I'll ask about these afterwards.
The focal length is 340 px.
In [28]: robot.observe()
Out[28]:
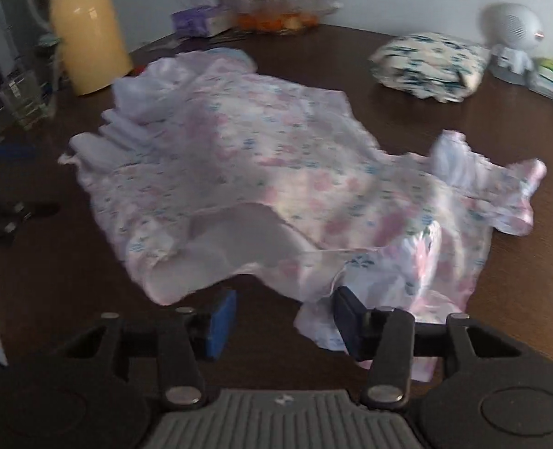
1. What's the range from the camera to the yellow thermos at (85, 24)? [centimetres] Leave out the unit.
51.3
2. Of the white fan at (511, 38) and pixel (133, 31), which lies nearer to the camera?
white fan at (511, 38)
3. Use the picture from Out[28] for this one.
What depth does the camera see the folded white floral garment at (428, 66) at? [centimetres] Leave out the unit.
37.3
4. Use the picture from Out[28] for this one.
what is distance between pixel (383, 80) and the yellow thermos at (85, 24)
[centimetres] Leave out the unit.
56.3
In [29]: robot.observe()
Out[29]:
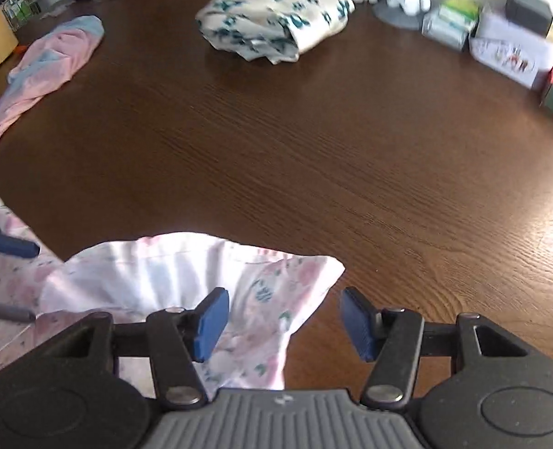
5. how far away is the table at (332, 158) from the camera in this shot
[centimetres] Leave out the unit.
26.7
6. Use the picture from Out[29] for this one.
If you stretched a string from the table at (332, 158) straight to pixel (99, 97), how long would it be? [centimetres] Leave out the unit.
28.1
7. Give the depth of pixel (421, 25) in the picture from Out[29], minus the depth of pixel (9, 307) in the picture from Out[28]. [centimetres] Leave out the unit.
10.7
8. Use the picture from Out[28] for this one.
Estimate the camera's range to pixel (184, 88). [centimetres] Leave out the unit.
36.5
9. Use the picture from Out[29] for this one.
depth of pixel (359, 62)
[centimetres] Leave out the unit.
33.4
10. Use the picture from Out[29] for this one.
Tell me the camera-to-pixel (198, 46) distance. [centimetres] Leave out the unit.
37.8
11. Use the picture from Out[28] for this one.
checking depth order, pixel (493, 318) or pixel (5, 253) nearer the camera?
pixel (493, 318)
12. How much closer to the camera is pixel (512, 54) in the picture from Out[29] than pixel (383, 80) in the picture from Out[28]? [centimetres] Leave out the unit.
13.6
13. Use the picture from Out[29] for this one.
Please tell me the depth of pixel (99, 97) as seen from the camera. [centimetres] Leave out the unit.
34.6
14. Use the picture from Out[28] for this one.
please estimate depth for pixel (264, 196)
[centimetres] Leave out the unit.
25.4
